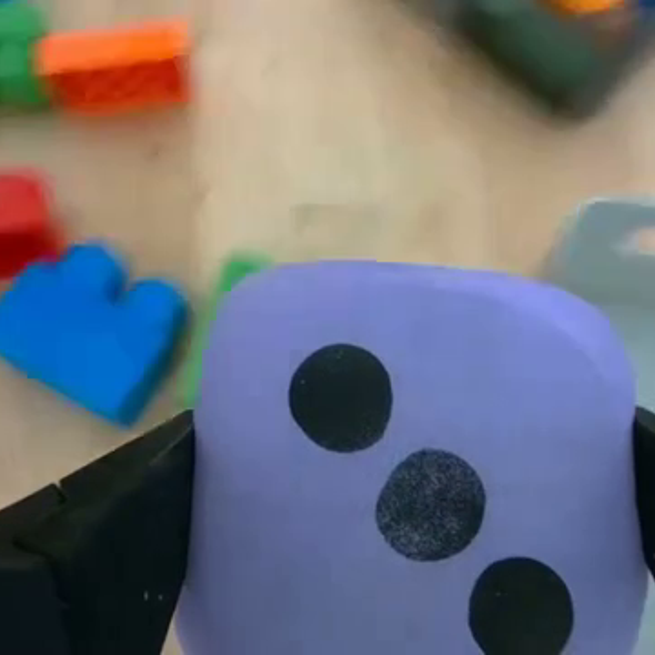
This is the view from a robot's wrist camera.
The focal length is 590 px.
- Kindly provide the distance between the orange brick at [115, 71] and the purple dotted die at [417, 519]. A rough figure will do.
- 25 centimetres.
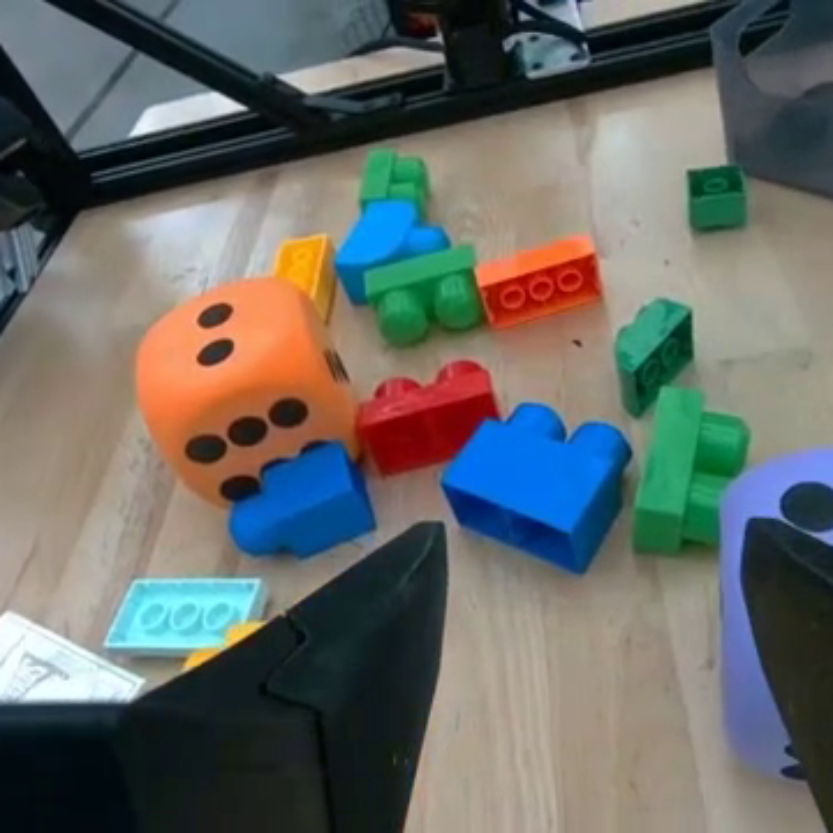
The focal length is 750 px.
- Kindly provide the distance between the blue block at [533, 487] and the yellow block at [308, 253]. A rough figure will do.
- 25 centimetres.
